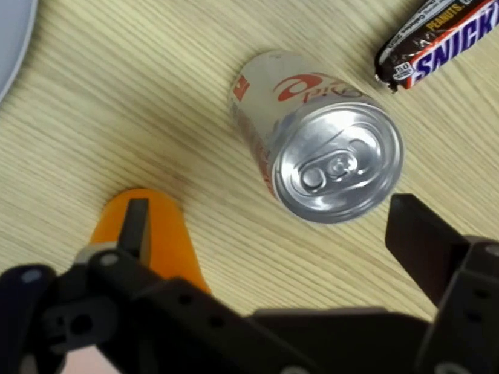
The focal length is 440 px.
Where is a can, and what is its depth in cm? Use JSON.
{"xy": [320, 133], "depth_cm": 16.9}
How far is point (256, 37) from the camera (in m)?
0.26
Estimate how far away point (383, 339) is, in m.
0.09
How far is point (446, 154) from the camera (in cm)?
29.7
